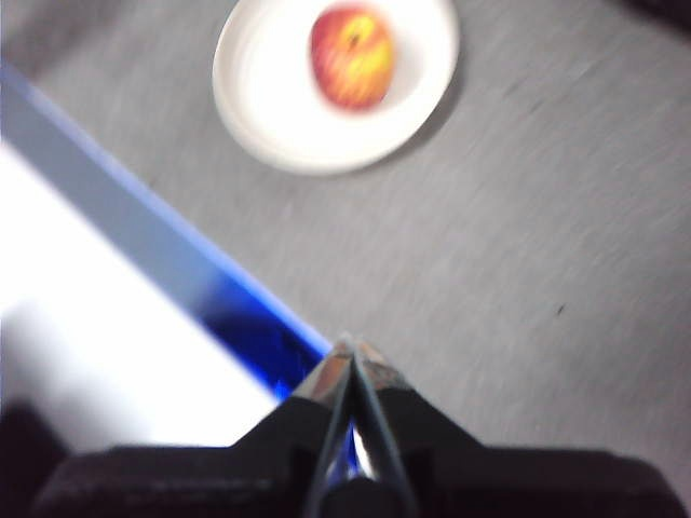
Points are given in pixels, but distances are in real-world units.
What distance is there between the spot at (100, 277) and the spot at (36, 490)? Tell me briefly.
Close to 0.162 meters.
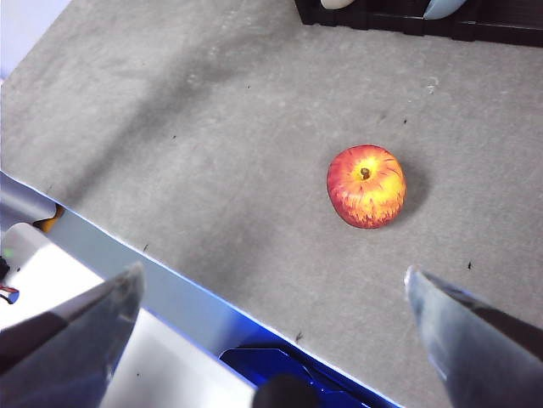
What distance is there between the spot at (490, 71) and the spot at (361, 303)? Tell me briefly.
Close to 0.278 meters.
